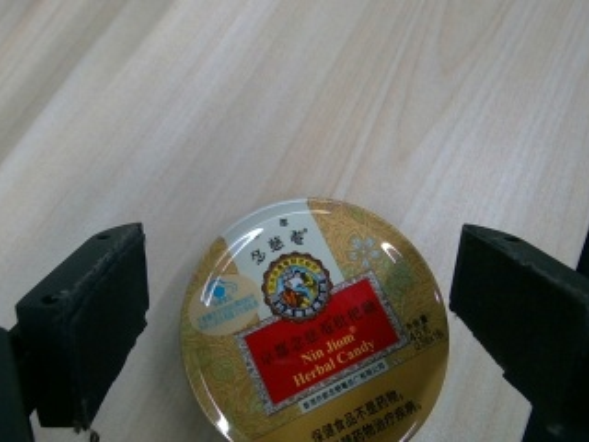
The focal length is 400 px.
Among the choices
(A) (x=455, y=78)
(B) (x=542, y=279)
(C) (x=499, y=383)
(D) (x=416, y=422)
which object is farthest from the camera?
(A) (x=455, y=78)

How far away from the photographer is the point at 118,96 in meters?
0.138

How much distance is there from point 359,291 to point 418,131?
2.79 inches

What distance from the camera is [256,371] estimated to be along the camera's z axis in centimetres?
9.9

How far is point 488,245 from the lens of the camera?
86 millimetres

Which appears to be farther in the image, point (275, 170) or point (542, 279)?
point (275, 170)

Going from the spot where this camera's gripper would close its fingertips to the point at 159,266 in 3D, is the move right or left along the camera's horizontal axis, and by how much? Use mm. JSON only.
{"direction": "left", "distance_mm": 45}

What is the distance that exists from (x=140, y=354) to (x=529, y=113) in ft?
0.529

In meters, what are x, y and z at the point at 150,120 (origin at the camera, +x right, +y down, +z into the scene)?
(-0.051, -0.035, 0.137)

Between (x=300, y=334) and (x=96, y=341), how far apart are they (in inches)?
1.99

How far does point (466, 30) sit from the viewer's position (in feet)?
0.526

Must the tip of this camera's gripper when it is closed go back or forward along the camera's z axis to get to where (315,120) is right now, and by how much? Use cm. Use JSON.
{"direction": "forward", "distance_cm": 3.0}

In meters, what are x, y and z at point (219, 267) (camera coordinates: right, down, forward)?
(-0.020, 0.012, 0.104)

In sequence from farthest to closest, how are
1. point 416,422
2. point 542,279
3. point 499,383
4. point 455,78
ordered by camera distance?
point 455,78
point 499,383
point 416,422
point 542,279

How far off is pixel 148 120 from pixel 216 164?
0.029 m

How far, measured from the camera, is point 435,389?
0.340ft

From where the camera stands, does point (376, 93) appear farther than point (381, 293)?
Yes

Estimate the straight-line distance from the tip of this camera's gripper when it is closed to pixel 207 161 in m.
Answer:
0.048

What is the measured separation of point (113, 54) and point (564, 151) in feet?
0.554

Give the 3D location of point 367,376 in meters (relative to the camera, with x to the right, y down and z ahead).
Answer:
(0.018, 0.039, 0.102)

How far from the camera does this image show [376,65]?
152 mm

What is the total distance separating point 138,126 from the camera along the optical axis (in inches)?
5.36

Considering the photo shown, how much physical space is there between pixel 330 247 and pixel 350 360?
29 mm

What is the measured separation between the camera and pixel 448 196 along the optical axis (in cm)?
14.4

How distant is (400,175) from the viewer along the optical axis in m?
0.143

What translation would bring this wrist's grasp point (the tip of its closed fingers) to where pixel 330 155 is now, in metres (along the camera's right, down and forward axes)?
(0.011, -0.030, 0.028)

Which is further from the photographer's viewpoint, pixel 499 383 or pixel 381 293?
pixel 499 383
